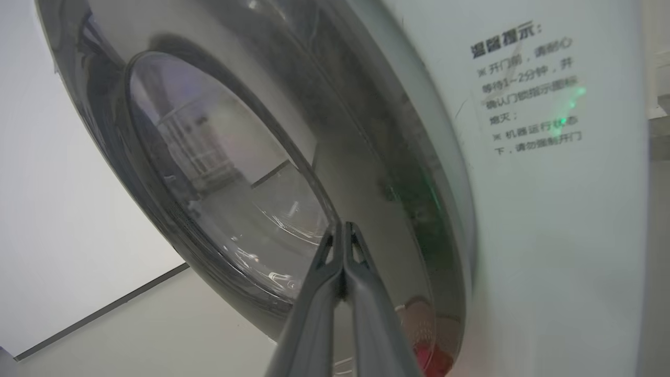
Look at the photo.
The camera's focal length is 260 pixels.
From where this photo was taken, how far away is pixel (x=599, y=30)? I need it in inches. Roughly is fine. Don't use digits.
three inches

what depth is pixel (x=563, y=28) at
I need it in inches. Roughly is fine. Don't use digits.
three inches

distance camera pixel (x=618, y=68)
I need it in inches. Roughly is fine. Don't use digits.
three inches

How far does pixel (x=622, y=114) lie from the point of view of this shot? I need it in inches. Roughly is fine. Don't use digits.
three inches

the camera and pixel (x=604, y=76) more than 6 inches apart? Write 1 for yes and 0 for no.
0

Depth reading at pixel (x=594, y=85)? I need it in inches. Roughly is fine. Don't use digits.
three inches

